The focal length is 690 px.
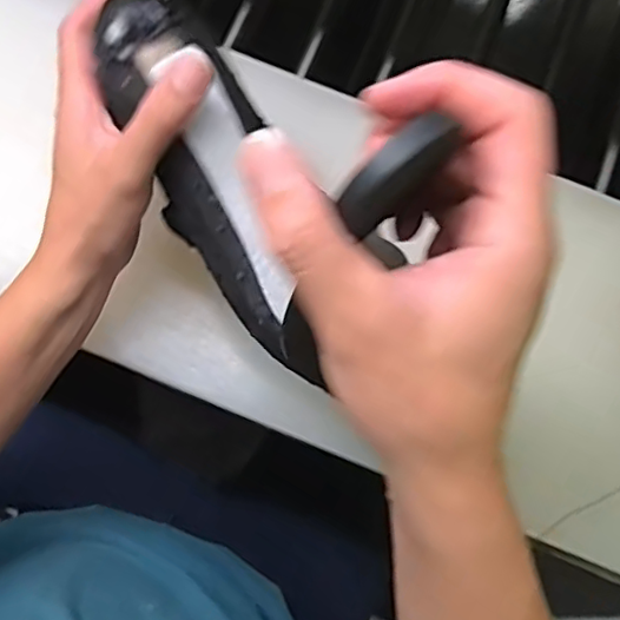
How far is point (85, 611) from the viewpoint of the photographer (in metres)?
0.394

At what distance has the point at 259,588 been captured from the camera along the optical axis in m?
0.499

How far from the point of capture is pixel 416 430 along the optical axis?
0.238 metres

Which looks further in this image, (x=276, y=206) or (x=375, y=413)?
(x=375, y=413)

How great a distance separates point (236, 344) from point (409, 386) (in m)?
0.249

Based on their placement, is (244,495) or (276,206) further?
(244,495)

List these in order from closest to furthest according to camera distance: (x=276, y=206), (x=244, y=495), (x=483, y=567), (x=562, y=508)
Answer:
(x=276, y=206) < (x=483, y=567) < (x=562, y=508) < (x=244, y=495)

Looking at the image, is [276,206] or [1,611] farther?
[1,611]

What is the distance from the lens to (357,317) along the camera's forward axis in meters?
0.224

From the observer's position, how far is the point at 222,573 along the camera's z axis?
471 mm

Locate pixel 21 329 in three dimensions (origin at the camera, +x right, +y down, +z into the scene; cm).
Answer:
(-16.2, 1.1, 37.2)

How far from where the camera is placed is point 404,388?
0.761 feet

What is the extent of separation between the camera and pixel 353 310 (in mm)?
224

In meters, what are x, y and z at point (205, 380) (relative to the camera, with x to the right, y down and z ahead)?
(-0.070, 0.046, 0.451)

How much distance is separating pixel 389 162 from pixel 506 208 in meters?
0.044

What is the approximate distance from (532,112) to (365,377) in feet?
0.327

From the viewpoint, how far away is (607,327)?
0.490 meters

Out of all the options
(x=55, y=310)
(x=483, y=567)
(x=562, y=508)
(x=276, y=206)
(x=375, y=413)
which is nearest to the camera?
(x=276, y=206)

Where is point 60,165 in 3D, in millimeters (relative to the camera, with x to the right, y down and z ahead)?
(-137, -79, 365)

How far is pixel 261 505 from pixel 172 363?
0.313m

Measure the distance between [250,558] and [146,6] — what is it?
546 millimetres

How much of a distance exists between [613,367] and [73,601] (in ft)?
1.221

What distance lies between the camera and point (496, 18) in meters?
0.849
